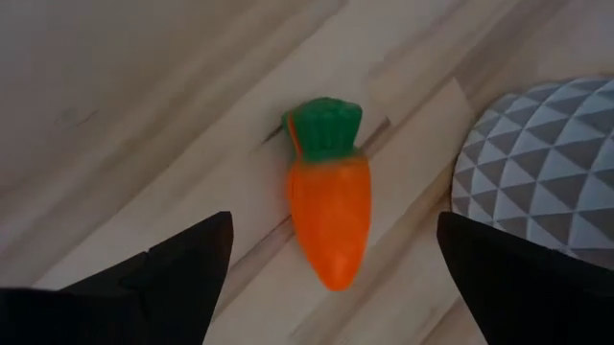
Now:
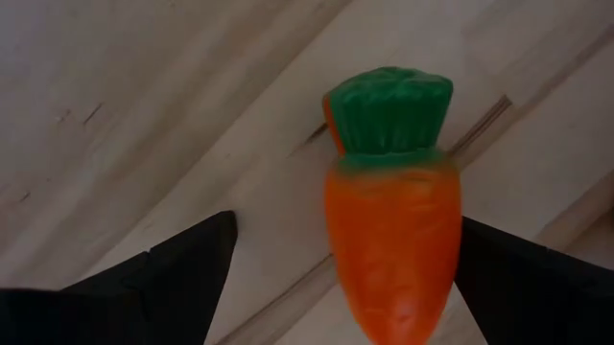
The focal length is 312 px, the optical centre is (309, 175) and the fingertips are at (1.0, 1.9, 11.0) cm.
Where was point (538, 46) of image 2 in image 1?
[404, 89]
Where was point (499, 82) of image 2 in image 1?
[384, 109]
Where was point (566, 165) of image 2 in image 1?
[420, 164]
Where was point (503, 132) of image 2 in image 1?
[386, 141]
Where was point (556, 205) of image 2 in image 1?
[416, 191]
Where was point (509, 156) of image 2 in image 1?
[390, 157]
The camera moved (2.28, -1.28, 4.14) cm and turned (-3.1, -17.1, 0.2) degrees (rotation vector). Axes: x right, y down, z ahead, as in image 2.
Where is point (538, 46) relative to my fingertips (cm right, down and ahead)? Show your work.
Match in image 1: (404, 89)
Lens distortion: small, but there's too little parallax to triangulate reliably
Depth ~ 9.6 cm
Right of the camera = (x - centre x) * depth / focal length = (538 - 309) * 9.6 / 312 = 7.0 cm
Down from the camera = (y - centre y) * depth / focal length = (46 - 175) * 9.6 / 312 = -4.0 cm
From the fingertips = (right, down, depth) - fingertips = (7.0, -4.0, 9.6) - (1.0, 1.9, 11.0) = (6.0, -5.9, -1.4) cm
Between the fingers? no
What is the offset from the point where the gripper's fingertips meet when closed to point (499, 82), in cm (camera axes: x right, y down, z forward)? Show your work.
Match in image 1: (384, 109)
Lens distortion: small
Without the rotation = (384, 109) rotated by (3.1, 17.1, -0.2) degrees = (495, 81)
Shift in x = 495 - 499 = -4 px, too small to triangulate
Depth ~ 9.8 cm
Right of the camera = (x - centre x) * depth / focal length = (499 - 309) * 9.8 / 312 = 6.0 cm
Down from the camera = (y - centre y) * depth / focal length = (82 - 175) * 9.8 / 312 = -2.9 cm
From the fingertips = (right, down, depth) - fingertips = (6.0, -2.9, 9.8) - (1.0, 1.9, 11.0) = (5.0, -4.8, -1.2) cm
Between the fingers? no
